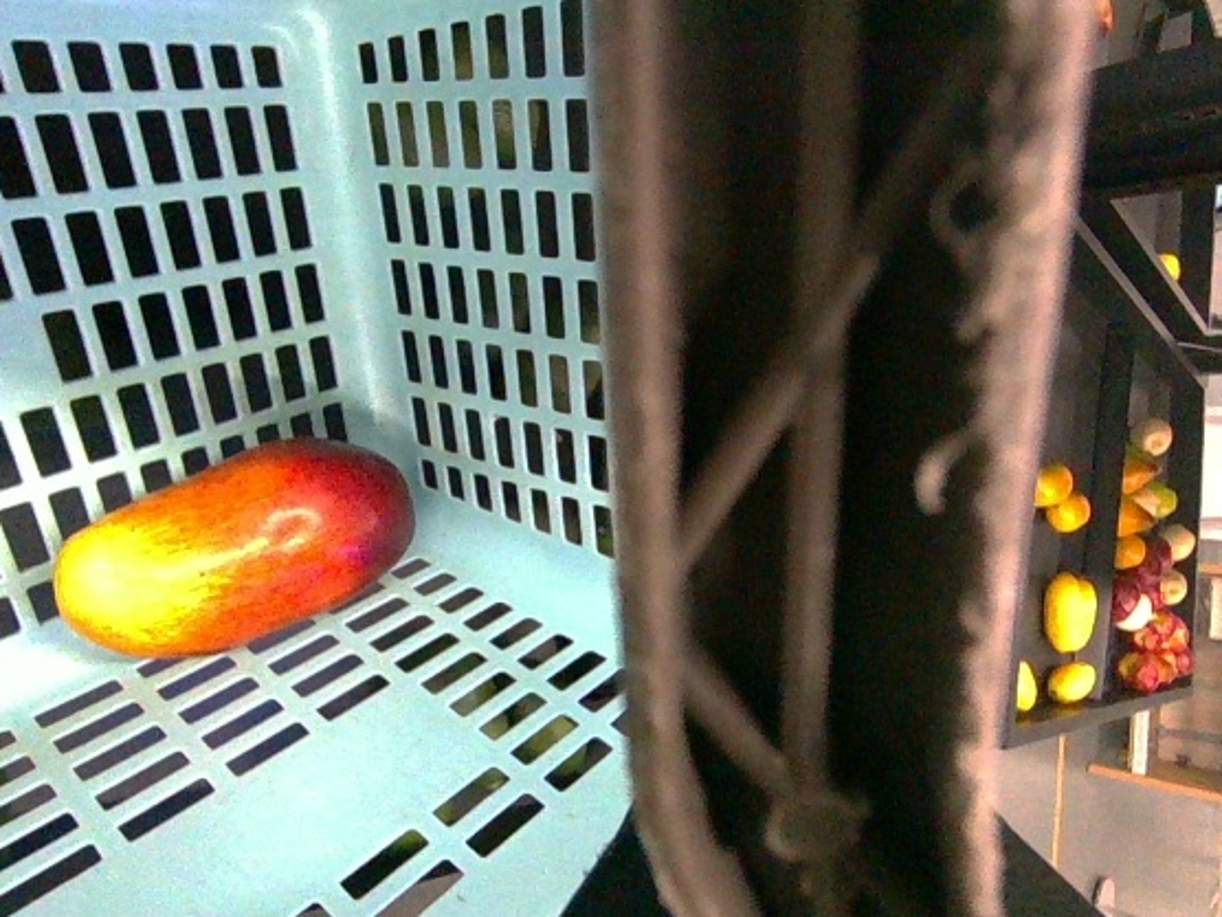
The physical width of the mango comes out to 5.6 centimeters.
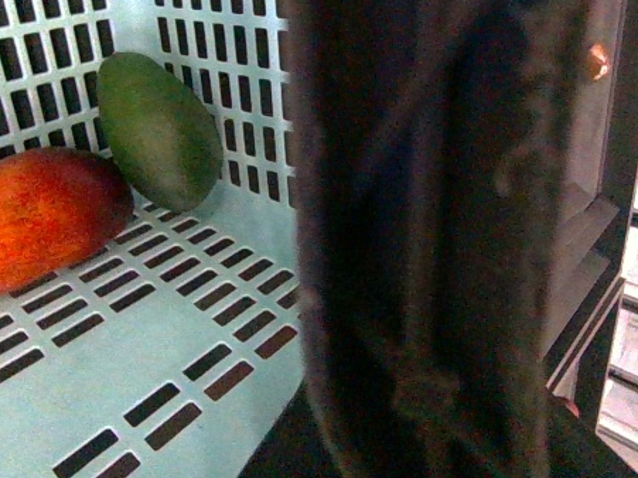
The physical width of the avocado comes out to 5.6 centimeters.
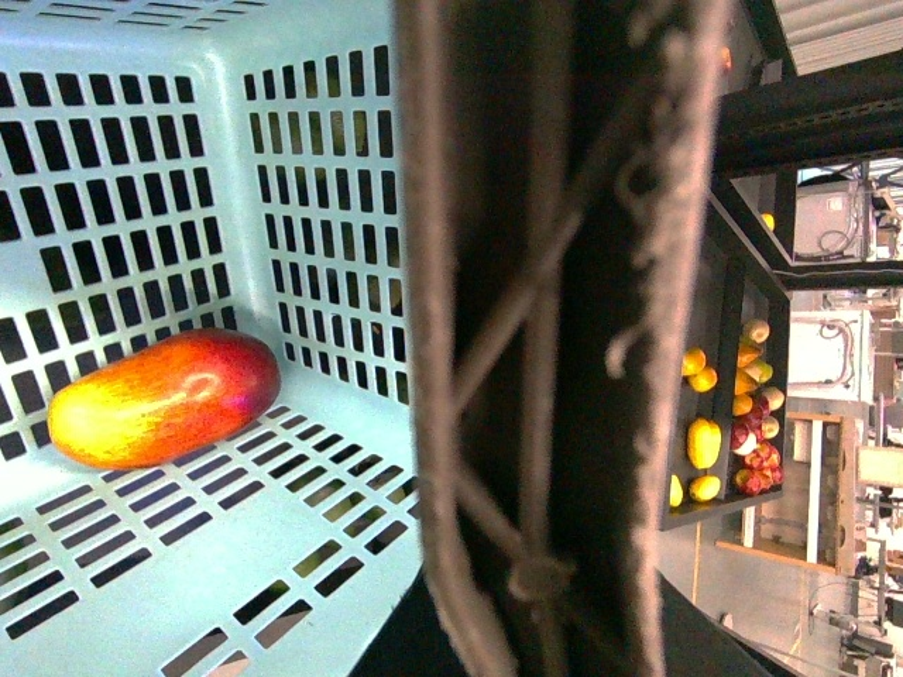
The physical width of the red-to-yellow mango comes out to 5.7 centimeters.
